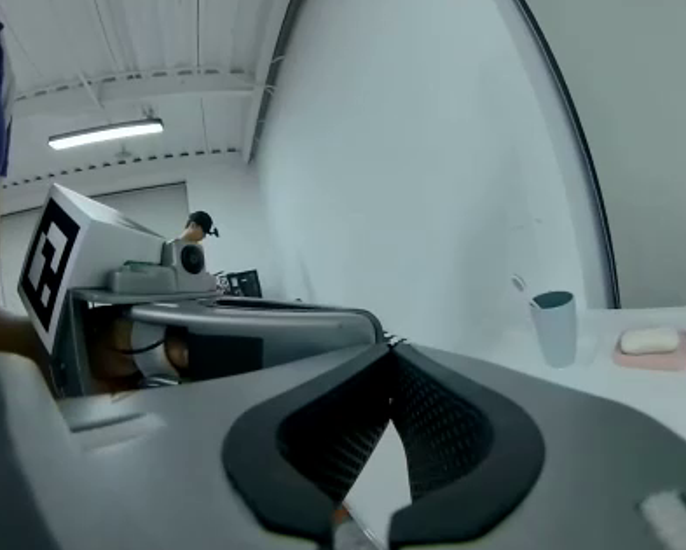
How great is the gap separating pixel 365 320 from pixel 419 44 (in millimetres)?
843

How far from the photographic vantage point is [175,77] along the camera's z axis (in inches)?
73.92

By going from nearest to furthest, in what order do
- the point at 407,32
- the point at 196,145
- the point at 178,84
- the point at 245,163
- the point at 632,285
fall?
the point at 632,285 < the point at 407,32 < the point at 178,84 < the point at 196,145 < the point at 245,163

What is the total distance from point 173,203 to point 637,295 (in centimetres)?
483.8

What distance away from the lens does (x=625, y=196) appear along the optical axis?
1.160 ft

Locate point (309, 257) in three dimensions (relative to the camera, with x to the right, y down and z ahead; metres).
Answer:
(-0.265, -0.135, 2.124)

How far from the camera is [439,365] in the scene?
0.303 ft

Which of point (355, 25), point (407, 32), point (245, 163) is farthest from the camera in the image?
point (245, 163)

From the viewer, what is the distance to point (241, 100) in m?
2.515

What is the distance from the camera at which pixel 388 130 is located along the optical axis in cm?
81.8

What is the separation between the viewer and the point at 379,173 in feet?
3.075

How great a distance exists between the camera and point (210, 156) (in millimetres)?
3742

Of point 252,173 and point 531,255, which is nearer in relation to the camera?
point 531,255

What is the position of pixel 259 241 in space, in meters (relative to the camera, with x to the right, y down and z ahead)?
(-1.275, -0.475, 3.991)

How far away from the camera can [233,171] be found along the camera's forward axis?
3857 mm

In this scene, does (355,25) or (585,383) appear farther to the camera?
(355,25)

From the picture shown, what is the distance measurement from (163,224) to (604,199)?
15.592 feet

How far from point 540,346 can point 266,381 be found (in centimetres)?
49.7

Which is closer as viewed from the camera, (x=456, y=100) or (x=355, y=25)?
(x=456, y=100)

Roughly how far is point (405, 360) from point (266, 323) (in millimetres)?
55

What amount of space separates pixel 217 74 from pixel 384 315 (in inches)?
102.65

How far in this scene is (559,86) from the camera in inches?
15.23

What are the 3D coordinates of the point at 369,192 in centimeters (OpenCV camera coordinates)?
(10.3, -33.8, 104.9)
